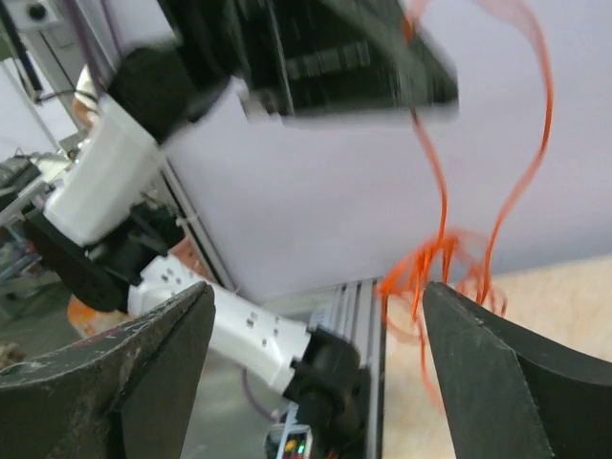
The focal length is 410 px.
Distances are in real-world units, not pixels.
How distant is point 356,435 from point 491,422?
1.503 ft

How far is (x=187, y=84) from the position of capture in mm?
291

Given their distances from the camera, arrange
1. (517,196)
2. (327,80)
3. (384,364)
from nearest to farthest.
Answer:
(327,80) < (384,364) < (517,196)

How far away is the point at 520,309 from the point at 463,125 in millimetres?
282

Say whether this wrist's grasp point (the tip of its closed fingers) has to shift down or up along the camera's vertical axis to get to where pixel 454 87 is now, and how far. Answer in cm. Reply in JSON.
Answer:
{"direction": "up", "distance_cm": 6.9}

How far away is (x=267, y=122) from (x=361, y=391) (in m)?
0.423

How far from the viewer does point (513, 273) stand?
2.291 ft

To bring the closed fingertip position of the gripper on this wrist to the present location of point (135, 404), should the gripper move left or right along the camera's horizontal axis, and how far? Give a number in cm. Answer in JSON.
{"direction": "left", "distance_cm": 4.1}

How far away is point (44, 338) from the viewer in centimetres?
284.0

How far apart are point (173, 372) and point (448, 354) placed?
7.8cm

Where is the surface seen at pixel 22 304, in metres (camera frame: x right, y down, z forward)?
(-2.325, 0.618, 3.516)

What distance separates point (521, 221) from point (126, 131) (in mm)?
591

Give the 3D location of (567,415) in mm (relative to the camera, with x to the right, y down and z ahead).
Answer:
(40, 29, 60)

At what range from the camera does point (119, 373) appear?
0.082m

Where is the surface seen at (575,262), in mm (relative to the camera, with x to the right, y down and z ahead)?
(423, 52, 619)

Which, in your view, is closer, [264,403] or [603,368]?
[603,368]

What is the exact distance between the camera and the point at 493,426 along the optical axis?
8.7cm

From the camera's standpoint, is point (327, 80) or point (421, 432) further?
point (421, 432)

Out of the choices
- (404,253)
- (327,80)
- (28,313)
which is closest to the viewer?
(327,80)

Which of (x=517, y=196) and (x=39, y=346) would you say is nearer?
(x=517, y=196)

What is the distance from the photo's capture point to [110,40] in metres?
0.625

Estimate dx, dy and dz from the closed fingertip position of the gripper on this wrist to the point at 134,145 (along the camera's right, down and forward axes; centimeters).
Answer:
(-14.3, -8.9, 19.3)

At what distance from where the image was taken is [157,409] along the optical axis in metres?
0.100

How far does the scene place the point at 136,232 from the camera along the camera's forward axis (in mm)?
467

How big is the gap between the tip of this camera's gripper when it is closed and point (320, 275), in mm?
641

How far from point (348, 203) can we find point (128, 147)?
41.5cm

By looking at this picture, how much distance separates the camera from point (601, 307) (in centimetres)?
52.9
